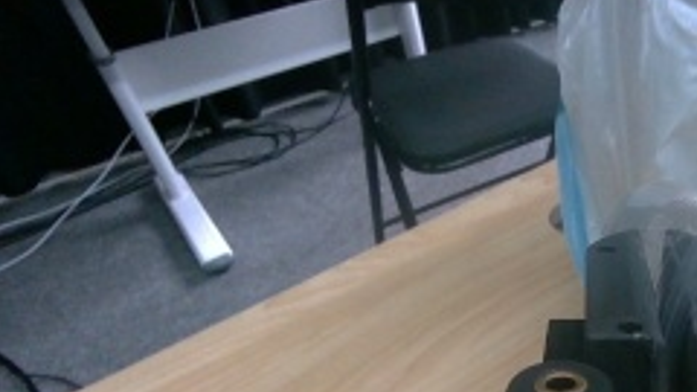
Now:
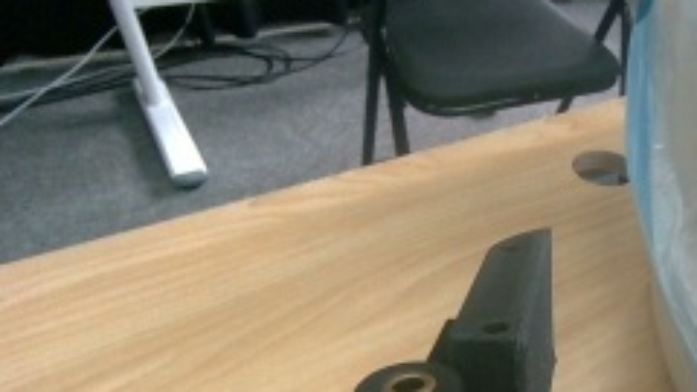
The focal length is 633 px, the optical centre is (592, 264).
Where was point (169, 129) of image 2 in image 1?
[193, 219]
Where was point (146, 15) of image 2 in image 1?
[157, 117]
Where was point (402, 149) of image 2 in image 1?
[405, 209]
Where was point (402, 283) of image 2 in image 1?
[405, 359]
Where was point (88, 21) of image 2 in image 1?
[106, 129]
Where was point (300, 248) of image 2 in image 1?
[313, 341]
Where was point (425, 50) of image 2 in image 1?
[413, 114]
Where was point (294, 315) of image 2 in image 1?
out of view
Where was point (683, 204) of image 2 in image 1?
hidden
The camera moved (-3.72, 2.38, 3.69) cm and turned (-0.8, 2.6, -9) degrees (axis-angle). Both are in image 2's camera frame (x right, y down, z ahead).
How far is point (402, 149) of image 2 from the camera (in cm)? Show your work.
Match in image 1: (405, 209)
Lens distortion: small
With the camera's turn undone = (405, 209) rotated by (0.8, -2.6, 9) degrees = (385, 168)
Shift in y = 168 − 149 = 19 px
Pixels from centre = 168 − 264 = -96 px
Depth = (focal length × move down − pixels from centre × move ahead) ÷ shift = (633 × 2.38 − (-96) × 3.69) ÷ 19 = (1506.54 − (-354.24)) ÷ 19 = 1860.78 ÷ 19 = 97.9 cm
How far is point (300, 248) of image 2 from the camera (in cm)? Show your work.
Match in image 1: (313, 341)
Lens distortion: small
With the camera's turn undone = (313, 341) rotated by (0.8, -2.6, 9) degrees = (270, 286)
Shift in y = 286 − 248 = 38 px
Pixels from centre = 286 − 264 = 22 px
Depth = (focal length × move down − pixels from centre × move ahead) ÷ shift = (633 × 2.38 − 22 × 3.69) ÷ 38 = (1506.54 − 81.18) ÷ 38 = 1425.36 ÷ 38 = 37.5 cm
